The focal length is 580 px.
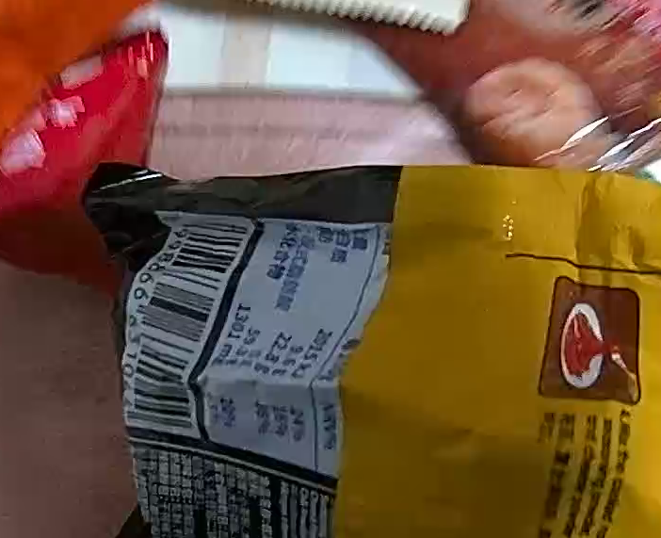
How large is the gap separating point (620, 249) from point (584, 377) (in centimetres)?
1.7

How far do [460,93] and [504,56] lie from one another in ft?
0.078

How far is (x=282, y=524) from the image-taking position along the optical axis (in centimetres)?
7.9

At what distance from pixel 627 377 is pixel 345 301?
38 millimetres

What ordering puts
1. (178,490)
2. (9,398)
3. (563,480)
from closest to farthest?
(563,480) → (178,490) → (9,398)

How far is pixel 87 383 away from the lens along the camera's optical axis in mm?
193

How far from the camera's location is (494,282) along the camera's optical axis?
0.073m

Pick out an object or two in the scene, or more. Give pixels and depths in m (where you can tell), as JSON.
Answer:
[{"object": "brown pack", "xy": [515, 56], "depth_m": 0.200}, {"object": "red bag", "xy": [72, 140]}]

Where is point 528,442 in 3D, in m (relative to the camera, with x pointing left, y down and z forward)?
(-0.023, 0.020, 0.065)

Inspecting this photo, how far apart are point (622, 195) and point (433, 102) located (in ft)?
0.454

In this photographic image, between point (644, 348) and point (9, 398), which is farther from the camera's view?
point (9, 398)

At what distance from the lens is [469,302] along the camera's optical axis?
7.3 centimetres

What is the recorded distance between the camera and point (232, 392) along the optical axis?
8.1 centimetres

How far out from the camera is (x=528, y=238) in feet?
0.239

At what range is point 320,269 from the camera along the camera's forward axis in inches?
3.28

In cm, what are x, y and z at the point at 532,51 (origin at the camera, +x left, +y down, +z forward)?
(-7.3, -8.3, 20.1)

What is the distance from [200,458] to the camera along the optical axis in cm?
8.4

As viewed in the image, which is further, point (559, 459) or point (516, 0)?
point (516, 0)
